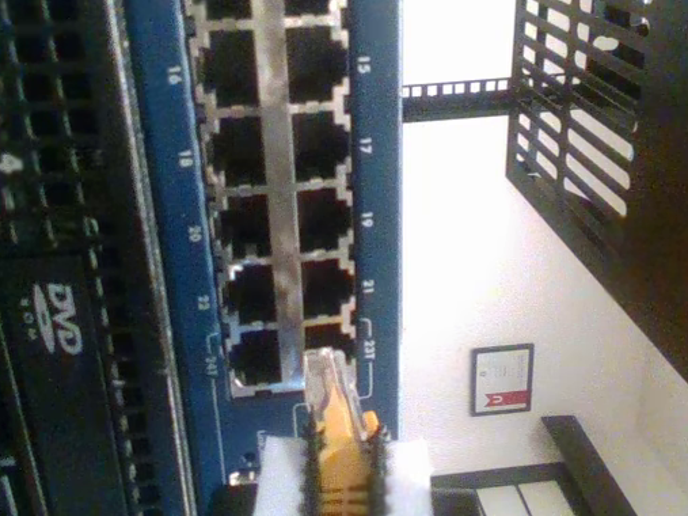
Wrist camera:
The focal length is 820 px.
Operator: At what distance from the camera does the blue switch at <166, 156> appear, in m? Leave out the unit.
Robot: 0.14
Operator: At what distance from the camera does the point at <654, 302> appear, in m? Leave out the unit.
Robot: 0.39
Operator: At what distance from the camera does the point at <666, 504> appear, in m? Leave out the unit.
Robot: 4.94
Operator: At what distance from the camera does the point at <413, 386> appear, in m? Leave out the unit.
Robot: 5.35
